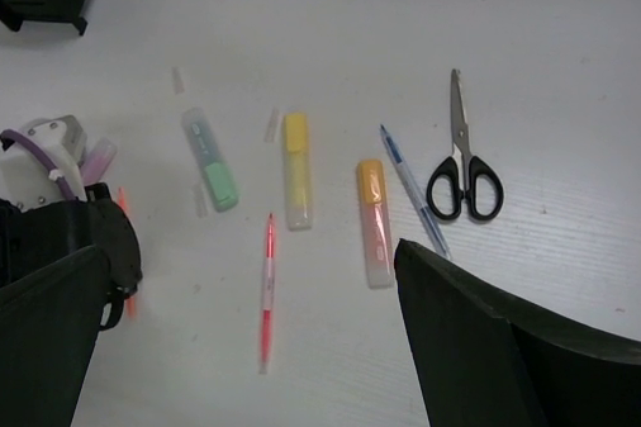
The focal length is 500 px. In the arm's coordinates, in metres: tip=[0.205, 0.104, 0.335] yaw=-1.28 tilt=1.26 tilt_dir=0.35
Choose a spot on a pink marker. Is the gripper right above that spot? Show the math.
Pink marker: pixel (267, 299)
Spot straight below the gripper: (340, 344)
Offset right in the picture ≈ -0.064 m
Offset up in the picture ≈ 0.042 m
Picture right, in the arm's axes = (cos(yaw), sin(yaw)) = (cos(-1.28), sin(-1.28)) = (0.287, -0.958)
Picture up, in the arm's axes = (-sin(yaw), cos(yaw)) = (0.958, 0.287)
Move = offset right × picture right + offset up × picture up = -0.064 × (0.287, -0.958) + 0.042 × (0.958, 0.287) = (0.022, 0.073) m
Goal = tip + move = (0.205, 0.104) + (0.022, 0.073) = (0.227, 0.177) m
Length of the move = √(0.022² + 0.073²) = 0.076 m
Lined up (within 0.02 m)? 0.076 ≥ 0.02, so no
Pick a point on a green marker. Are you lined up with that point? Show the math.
Green marker: pixel (213, 167)
Spot straight below the gripper: (340, 344)
Offset right in the picture ≈ -0.114 m
Offset up in the picture ≈ 0.172 m
Picture right, in the arm's axes = (cos(yaw), sin(yaw)) = (cos(-1.28), sin(-1.28)) = (0.287, -0.958)
Picture up, in the arm's axes = (-sin(yaw), cos(yaw)) = (0.958, 0.287)
Move = offset right × picture right + offset up × picture up = -0.114 × (0.287, -0.958) + 0.172 × (0.958, 0.287) = (0.132, 0.159) m
Goal = tip + move = (0.205, 0.104) + (0.132, 0.159) = (0.337, 0.263) m
Length of the move = √(0.132² + 0.159²) = 0.207 m
Lined up (within 0.02 m)? 0.207 ≥ 0.02, so no
